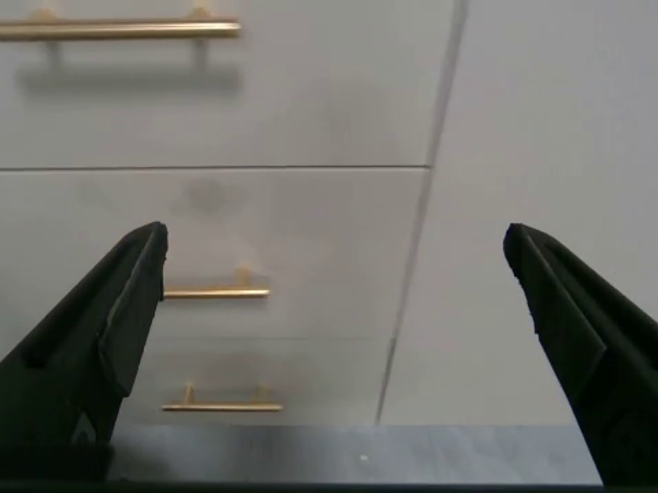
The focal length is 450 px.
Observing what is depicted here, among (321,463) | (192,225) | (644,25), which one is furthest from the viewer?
(321,463)

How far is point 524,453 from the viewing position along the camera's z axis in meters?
0.70

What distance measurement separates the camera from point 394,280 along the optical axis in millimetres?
395

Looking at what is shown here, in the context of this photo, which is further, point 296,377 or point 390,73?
point 296,377

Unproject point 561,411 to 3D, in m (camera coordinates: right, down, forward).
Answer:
(0.308, 0.220, 0.606)

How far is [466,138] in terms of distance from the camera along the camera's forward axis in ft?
0.97

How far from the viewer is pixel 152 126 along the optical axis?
0.28m

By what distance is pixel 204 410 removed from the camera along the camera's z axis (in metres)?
0.53

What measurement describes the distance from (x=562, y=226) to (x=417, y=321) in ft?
0.51

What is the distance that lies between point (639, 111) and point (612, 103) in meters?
0.02

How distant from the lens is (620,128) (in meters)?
0.29

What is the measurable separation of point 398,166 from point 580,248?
0.18 meters

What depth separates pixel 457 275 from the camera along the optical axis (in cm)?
39.5

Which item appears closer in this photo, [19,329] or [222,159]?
[222,159]

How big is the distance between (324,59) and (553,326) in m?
0.20

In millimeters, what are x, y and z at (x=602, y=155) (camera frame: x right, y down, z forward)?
(185, -62, 310)

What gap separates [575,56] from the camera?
0.26 meters

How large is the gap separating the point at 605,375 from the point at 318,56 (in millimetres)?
221

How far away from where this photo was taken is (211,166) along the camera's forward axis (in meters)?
0.30

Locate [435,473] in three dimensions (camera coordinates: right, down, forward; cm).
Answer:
(15.8, 34.0, 67.3)

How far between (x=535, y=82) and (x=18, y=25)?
28.4 cm

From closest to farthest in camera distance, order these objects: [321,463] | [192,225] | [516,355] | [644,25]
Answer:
[644,25]
[192,225]
[516,355]
[321,463]
